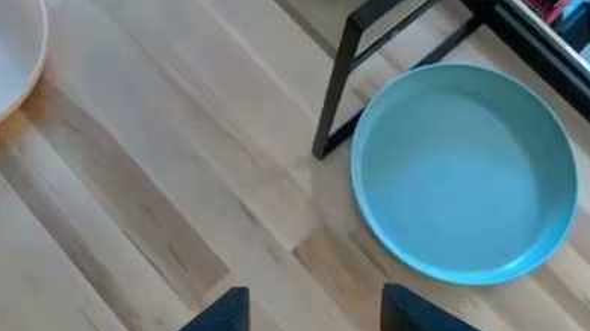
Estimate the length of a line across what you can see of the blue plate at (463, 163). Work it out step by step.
Actual size: about 18.5 cm
Edge pixels: (464, 65), (464, 283)
Size in the image = 283 - 65 = 218 px
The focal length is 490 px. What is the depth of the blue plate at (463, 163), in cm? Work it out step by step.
Depth = focal length * actual size / size in the image = 490 * 18.5 / 218 = 41.6 cm
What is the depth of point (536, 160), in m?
0.414
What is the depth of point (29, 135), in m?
0.402
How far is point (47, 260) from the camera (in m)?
0.380
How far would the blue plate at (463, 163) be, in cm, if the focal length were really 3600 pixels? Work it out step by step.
Depth = focal length * actual size / size in the image = 3600 * 18.5 / 218 = 305.5 cm
